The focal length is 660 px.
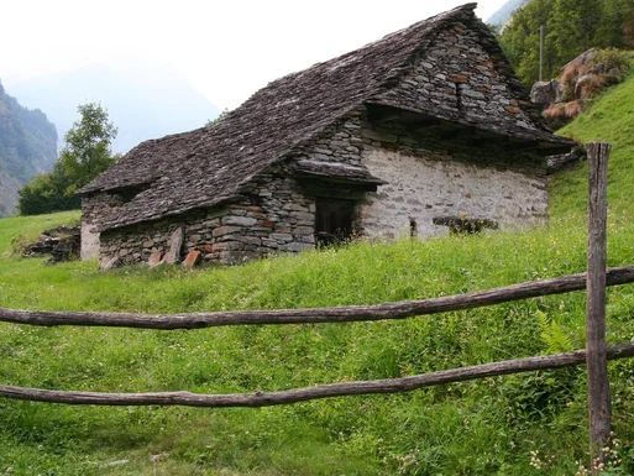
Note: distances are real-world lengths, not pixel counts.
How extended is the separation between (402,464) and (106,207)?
23.0 m

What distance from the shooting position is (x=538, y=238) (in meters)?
9.29

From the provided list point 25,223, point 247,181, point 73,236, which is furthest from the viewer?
point 25,223

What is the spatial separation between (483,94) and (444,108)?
68.3 inches

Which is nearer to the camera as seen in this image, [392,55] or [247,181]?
[247,181]

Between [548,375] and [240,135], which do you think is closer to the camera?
[548,375]

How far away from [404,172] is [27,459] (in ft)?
36.2

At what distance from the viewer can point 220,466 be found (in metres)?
5.10

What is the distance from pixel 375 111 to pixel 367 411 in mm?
9564

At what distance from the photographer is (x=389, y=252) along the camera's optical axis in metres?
9.84

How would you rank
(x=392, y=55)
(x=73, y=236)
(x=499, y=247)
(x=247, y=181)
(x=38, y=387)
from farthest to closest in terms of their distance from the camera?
1. (x=73, y=236)
2. (x=392, y=55)
3. (x=247, y=181)
4. (x=499, y=247)
5. (x=38, y=387)

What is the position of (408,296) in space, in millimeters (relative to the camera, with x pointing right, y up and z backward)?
(1041, -662, -7577)

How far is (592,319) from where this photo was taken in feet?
14.4

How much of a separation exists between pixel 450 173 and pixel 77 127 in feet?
114

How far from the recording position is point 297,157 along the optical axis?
13510 millimetres

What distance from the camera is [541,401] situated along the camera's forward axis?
5.17 metres

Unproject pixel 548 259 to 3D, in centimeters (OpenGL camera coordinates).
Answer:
(256, -23, -740)

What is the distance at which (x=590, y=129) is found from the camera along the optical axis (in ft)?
96.2

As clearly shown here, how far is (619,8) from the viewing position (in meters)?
48.1

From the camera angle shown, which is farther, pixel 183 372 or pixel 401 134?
pixel 401 134

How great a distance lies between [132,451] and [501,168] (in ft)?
42.2

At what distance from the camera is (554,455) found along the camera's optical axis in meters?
4.55

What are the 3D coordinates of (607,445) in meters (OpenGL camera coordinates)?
(1.85, -1.32, -4.26)
